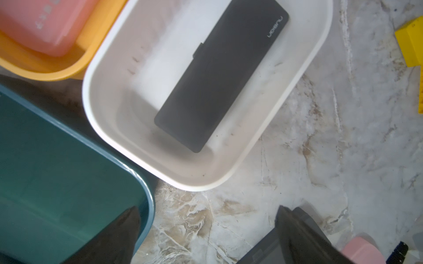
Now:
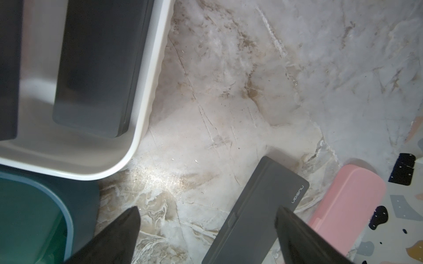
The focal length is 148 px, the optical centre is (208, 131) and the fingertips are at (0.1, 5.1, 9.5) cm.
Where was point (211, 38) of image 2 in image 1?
[291, 98]
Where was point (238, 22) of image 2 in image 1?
[315, 94]
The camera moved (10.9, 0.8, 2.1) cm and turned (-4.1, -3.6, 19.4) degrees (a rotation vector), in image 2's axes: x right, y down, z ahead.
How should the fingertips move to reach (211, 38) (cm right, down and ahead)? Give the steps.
Match in image 1: (291, 98)
Lens distortion: small
With the camera's turn undone = (291, 98) rotated by (4.1, 3.6, -19.4) degrees = (287, 56)
Shift in x = 287 − 211 = 76 px
Pixels from centre = 287 − 208 = 79 px
Depth = (focal length × move right − pixels from centre × move ahead) ÷ shift = (148 × 10.9 − 79 × 2.1) ÷ 76 = (1613.2 − 165.9) ÷ 76 = 1447.3 ÷ 76 = 19.0 cm
Right of the camera ≈ 0.4 cm
Down from the camera ≈ -11.1 cm
From the fingertips = (right, down, depth) − fingertips = (0.4, -11.1, 19.0) − (0.1, 5.1, 9.5) = (0.3, -16.2, 9.5) cm
Would closing now pinch that exact spot? no
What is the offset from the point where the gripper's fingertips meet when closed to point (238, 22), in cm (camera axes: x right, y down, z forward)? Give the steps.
Match in image 1: (315, 94)
Lens distortion: small
With the camera's turn undone = (315, 94) rotated by (4.1, 3.6, -19.4) degrees = (311, 43)
Shift in x = 311 − 238 = 73 px
Pixels from centre = 311 − 208 = 103 px
Depth = (focal length × move right − pixels from centre × move ahead) ÷ shift = (148 × 10.9 − 103 × 2.1) ÷ 73 = (1613.2 − 216.3) ÷ 73 = 1396.9 ÷ 73 = 19.1 cm
Right of the camera ≈ 3.8 cm
Down from the camera ≈ -13.1 cm
From the fingertips = (right, down, depth) − fingertips = (3.8, -13.1, 19.1) − (0.1, 5.1, 9.5) = (3.7, -18.2, 9.6) cm
Would closing now pinch that exact spot? no
